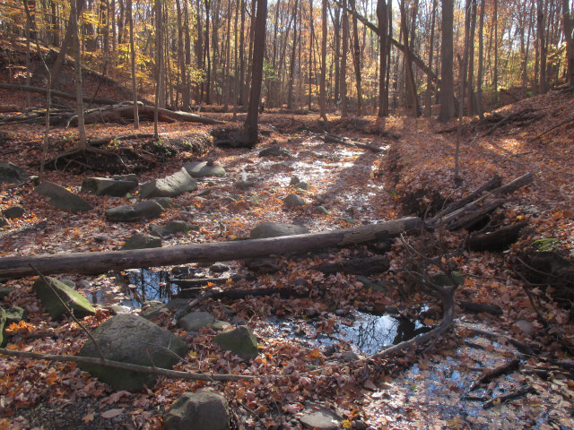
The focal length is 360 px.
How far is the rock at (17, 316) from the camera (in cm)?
415.2
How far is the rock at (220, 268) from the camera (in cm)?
614.1
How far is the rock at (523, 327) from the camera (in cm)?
437.5
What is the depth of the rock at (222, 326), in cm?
440.2
